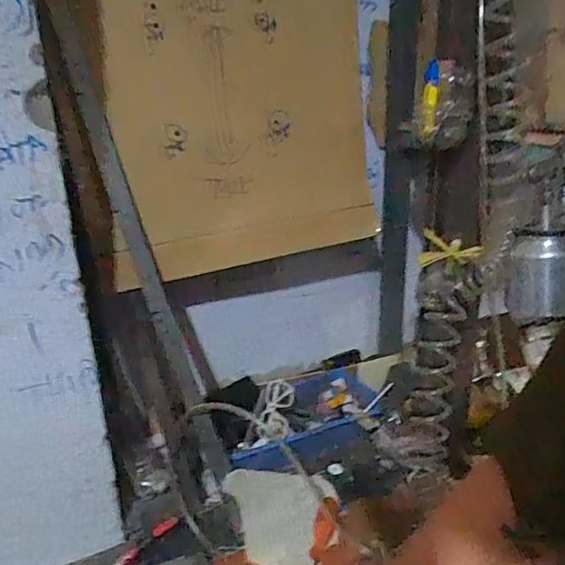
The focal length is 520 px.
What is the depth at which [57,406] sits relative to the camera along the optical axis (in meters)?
0.685

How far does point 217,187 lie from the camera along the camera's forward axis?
84.4 centimetres

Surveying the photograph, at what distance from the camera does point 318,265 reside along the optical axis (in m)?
1.046

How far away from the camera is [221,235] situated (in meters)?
0.883

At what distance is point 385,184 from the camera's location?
1024mm

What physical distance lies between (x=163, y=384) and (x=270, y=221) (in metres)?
0.346

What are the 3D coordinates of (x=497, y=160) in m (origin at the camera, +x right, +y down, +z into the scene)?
(0.305, -0.173, 0.745)

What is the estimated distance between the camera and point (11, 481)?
27.05 inches

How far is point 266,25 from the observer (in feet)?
2.784

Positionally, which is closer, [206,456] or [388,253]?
[206,456]

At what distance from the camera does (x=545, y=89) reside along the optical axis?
717 mm

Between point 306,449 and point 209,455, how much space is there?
0.176m

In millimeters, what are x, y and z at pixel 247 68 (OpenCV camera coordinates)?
(-68, -414, 1021)

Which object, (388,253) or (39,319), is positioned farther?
(388,253)

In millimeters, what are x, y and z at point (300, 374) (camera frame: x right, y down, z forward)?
(37, 194, 1093)

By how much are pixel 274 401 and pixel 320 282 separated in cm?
25.7

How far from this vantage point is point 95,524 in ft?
2.487

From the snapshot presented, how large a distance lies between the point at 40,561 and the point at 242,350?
472mm

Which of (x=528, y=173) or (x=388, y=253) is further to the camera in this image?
(x=388, y=253)

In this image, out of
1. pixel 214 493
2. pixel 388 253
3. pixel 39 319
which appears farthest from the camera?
pixel 388 253

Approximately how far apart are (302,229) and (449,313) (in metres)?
0.328

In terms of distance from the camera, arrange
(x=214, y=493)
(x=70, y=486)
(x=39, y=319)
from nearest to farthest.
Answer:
(x=39, y=319), (x=70, y=486), (x=214, y=493)

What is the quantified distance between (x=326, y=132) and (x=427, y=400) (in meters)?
0.565
